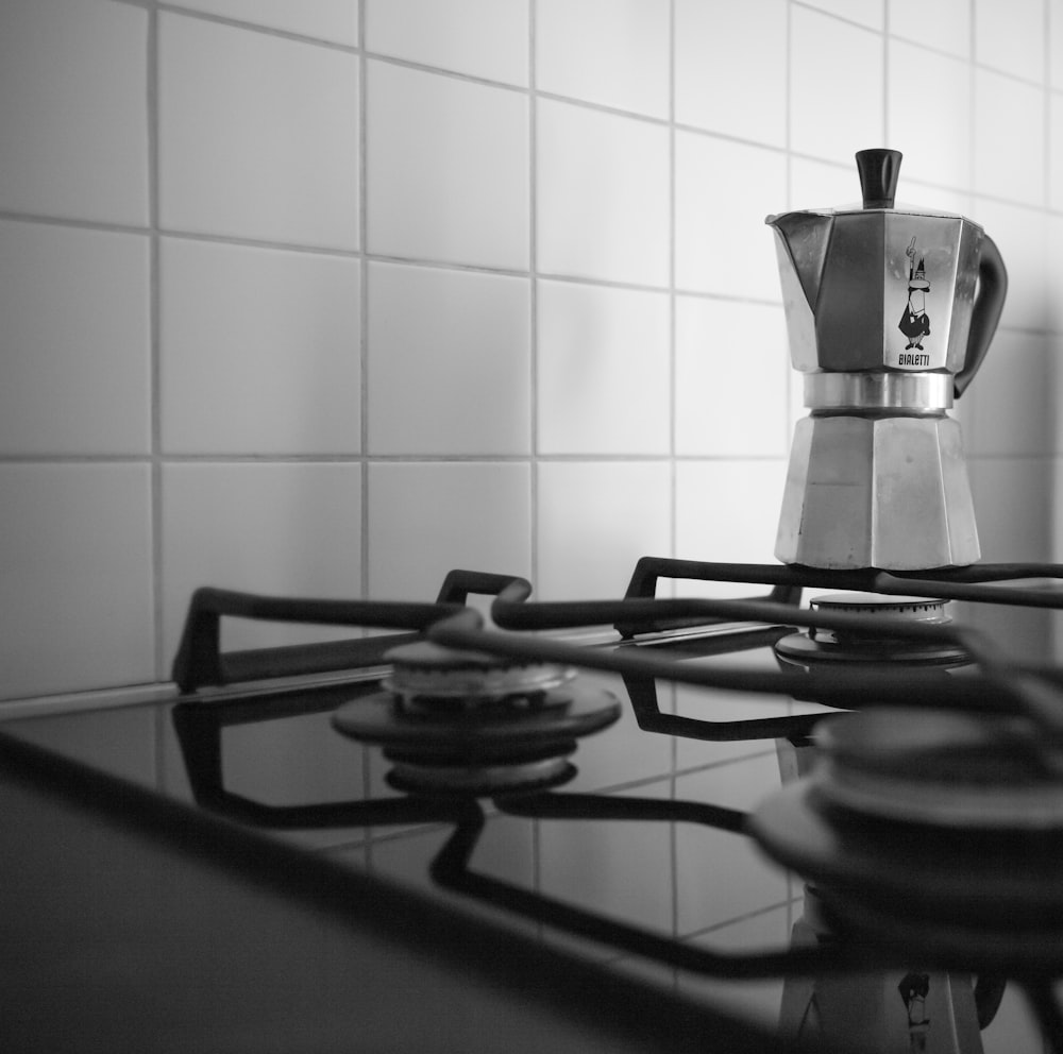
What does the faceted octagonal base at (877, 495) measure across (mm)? The faceted octagonal base at (877, 495) is approximately 97 millimeters in width.
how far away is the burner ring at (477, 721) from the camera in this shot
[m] The depth of the burner ring at (477, 721) is 0.653 meters.
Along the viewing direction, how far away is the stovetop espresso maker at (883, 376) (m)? The camera is separated from the stovetop espresso maker at (883, 376) by 0.954 meters.
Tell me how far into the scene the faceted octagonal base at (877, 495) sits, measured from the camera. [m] Measured from the camera, the faceted octagonal base at (877, 495) is 0.941 meters away.
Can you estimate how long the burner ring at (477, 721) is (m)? The length of the burner ring at (477, 721) is about 0.102 meters.
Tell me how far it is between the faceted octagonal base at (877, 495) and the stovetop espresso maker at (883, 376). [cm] Measured in 3D, the distance from the faceted octagonal base at (877, 495) to the stovetop espresso maker at (883, 376) is 6.5 centimeters.
